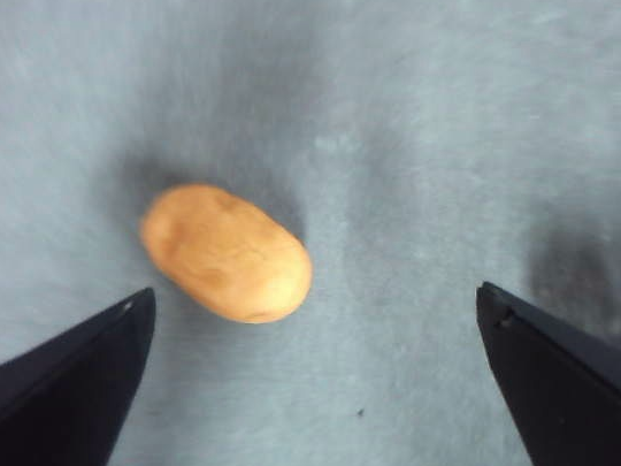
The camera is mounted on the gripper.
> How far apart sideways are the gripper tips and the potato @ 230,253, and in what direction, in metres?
Left: 0.04 metres
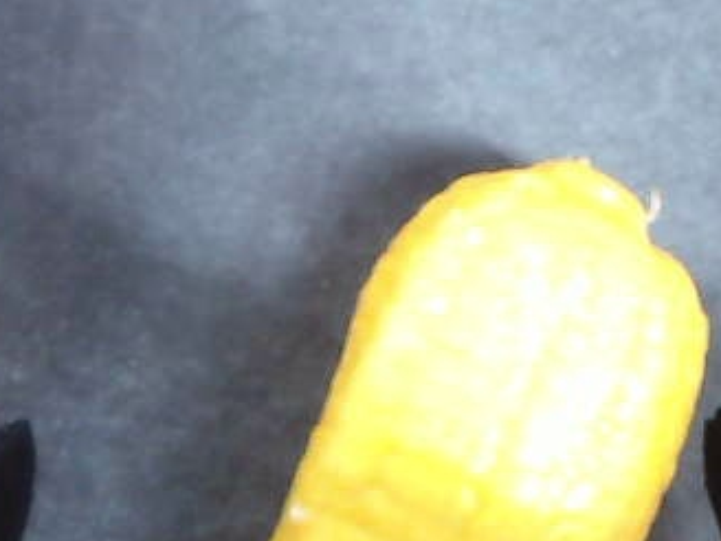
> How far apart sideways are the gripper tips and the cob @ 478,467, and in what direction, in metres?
Right: 0.01 metres
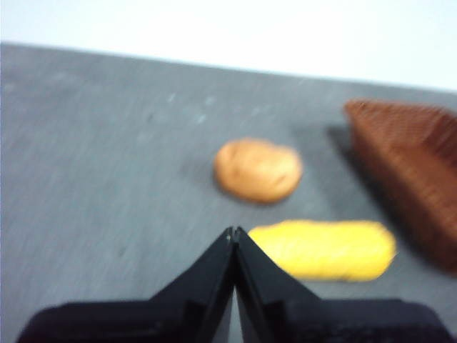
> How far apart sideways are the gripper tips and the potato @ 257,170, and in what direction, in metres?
Right: 0.02 metres
